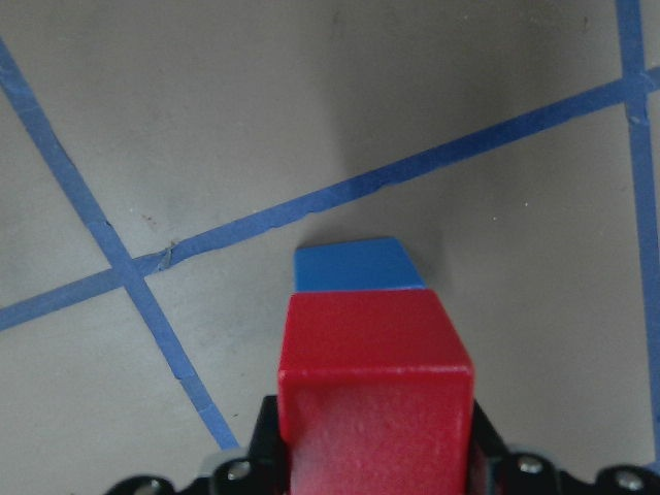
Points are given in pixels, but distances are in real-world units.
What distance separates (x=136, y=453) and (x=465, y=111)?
9.35 inches

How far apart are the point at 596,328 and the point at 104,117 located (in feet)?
0.835

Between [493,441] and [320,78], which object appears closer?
[493,441]

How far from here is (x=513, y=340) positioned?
0.249 m

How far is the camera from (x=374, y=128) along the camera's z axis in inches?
7.89

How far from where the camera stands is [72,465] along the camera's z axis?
25.5 centimetres

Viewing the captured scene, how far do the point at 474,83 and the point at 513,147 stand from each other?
0.111 feet

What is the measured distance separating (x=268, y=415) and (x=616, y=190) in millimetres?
186

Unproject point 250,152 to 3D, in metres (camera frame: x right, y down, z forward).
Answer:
(-0.034, -0.040, 0.200)

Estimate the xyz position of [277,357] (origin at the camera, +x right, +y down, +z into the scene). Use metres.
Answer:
(-0.027, 0.055, 0.240)

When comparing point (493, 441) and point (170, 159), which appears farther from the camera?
point (170, 159)

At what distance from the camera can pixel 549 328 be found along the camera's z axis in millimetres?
248

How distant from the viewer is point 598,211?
0.225 metres

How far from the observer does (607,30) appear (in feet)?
0.635

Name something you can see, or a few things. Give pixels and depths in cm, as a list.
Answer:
- red block (371, 393): 11.8 cm
- blue block (356, 266): 19.5 cm

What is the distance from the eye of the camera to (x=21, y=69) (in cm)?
18.0

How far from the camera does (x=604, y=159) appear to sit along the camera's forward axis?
21.5 cm

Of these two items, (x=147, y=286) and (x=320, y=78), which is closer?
(x=320, y=78)
